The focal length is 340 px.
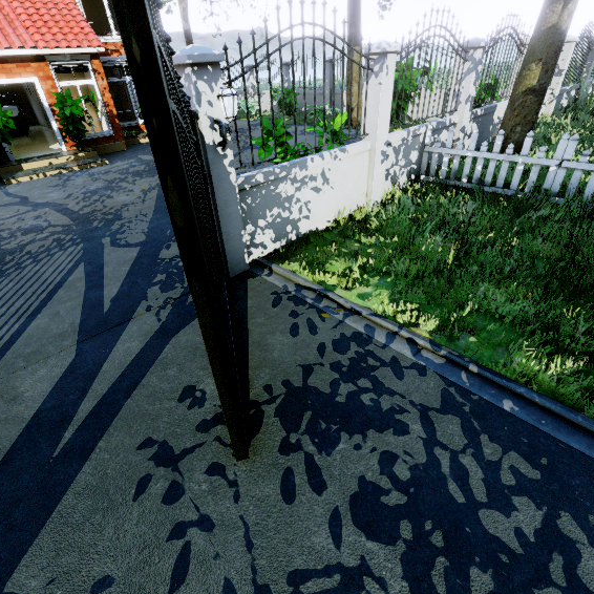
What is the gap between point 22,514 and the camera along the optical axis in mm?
2217

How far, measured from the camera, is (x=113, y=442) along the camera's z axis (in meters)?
2.65

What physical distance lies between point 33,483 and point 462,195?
267 inches

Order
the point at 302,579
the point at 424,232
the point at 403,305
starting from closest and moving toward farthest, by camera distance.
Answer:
the point at 302,579 → the point at 403,305 → the point at 424,232

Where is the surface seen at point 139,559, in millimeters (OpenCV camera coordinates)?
(-959, 1593, 1988)

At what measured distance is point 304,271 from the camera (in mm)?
4756

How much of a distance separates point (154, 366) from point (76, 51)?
13098 millimetres

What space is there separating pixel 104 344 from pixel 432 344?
3.49 meters

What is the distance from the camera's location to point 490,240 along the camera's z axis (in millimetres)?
5017

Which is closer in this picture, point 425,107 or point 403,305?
point 403,305

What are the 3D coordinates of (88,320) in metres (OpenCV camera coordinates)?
(-2.54, 0.29, 4.01)

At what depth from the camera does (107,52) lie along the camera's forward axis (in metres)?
13.5

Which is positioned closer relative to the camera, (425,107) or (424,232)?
(424,232)

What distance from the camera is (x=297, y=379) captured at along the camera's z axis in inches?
123

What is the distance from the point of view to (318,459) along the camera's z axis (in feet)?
8.15

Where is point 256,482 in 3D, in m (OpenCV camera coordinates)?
(-0.29, 1.31, 2.36)

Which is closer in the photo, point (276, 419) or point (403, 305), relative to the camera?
point (276, 419)

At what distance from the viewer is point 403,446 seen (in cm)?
254

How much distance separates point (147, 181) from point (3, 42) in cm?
633

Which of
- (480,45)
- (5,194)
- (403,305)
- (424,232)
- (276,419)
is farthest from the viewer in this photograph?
(5,194)

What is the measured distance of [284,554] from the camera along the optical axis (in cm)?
200

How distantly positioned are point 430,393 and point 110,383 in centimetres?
297

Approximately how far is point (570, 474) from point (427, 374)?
116 cm
